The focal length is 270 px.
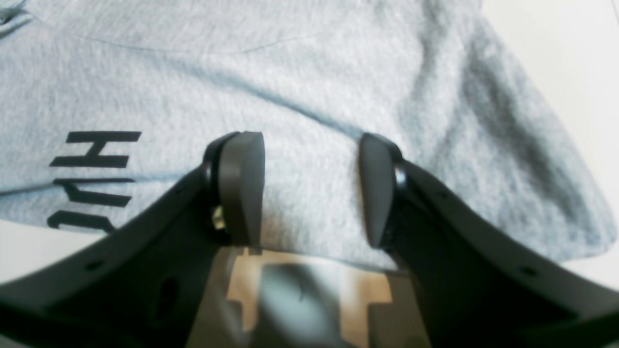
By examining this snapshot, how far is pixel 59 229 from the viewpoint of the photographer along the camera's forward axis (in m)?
0.123

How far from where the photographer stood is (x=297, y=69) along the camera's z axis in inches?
5.32

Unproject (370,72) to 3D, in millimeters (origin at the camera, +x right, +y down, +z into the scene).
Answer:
(29, -50, 131)

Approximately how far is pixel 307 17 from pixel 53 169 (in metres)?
0.145

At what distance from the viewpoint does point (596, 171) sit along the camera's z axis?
0.113 m

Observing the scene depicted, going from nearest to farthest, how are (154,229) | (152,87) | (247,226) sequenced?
1. (154,229)
2. (247,226)
3. (152,87)

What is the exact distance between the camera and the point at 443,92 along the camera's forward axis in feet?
0.397

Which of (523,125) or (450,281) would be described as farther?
(523,125)

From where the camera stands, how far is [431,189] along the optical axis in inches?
3.07

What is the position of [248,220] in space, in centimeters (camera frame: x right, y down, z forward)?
(-2.1, 1.6, 9.1)

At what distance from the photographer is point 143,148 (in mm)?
123

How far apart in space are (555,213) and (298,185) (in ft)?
0.339

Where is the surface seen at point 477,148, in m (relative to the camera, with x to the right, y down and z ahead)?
(0.072, -0.011, 0.114)

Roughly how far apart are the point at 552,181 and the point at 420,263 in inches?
2.98

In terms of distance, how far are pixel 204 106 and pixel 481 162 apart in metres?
0.127

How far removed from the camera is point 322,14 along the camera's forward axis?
0.452 feet

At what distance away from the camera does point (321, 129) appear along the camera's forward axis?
0.119 m

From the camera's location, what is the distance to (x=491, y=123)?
0.118 meters

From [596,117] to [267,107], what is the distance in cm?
14.6

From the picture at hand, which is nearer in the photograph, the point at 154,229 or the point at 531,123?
the point at 154,229

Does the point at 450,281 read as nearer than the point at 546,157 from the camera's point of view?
Yes

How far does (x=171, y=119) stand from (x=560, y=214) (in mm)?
172

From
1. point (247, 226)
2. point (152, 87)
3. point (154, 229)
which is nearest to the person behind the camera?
point (154, 229)
